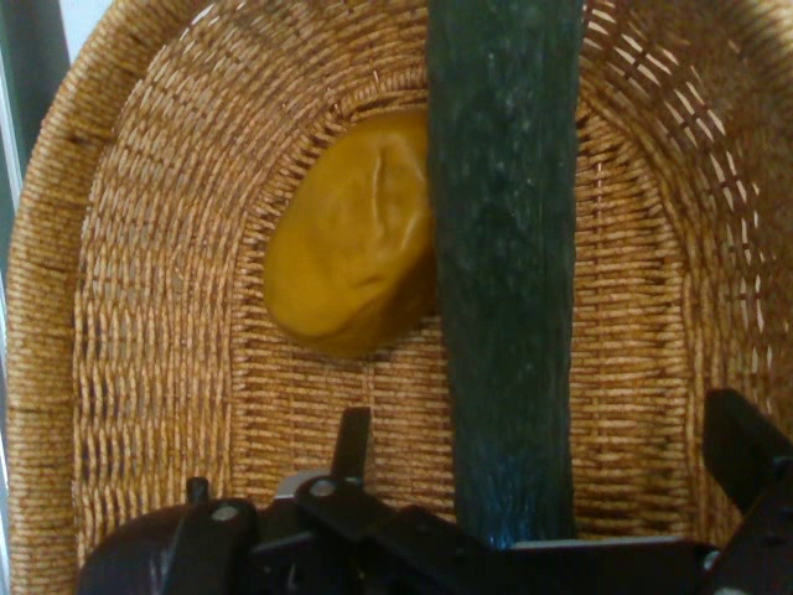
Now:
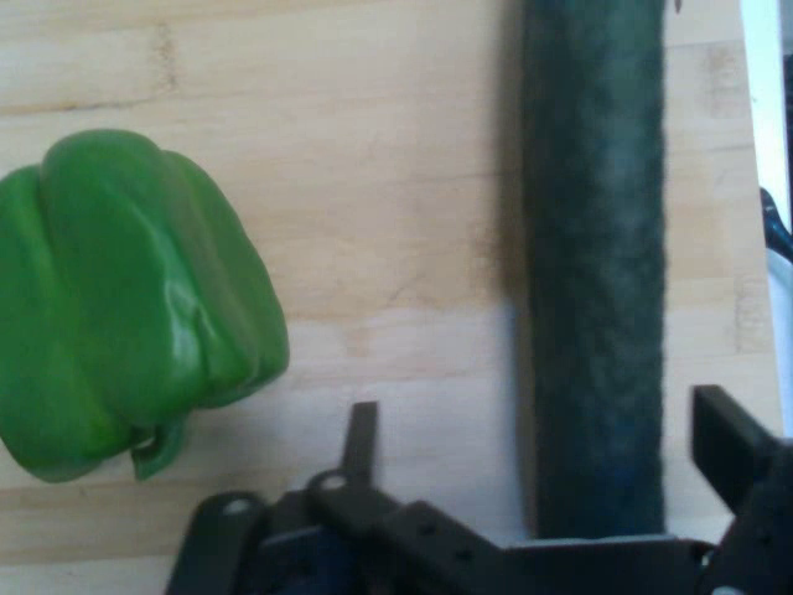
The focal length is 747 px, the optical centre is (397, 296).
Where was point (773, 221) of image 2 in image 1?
out of view
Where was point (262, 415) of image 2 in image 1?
out of view
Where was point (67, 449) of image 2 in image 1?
out of view
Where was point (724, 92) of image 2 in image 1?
out of view
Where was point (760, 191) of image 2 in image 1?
out of view
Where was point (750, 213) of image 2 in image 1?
out of view
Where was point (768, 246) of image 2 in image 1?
out of view
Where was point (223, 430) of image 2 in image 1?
out of view
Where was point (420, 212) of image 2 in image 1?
out of view
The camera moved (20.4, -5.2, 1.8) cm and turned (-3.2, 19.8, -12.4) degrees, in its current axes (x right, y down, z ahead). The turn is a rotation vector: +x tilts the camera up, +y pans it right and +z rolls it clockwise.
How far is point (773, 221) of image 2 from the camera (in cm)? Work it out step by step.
Match in image 1: out of view, so can't triangulate
Estimated depth ≈ 23.2 cm
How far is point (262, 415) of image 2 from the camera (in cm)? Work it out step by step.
Match in image 1: out of view, so can't triangulate
Estimated depth ≈ 23.4 cm
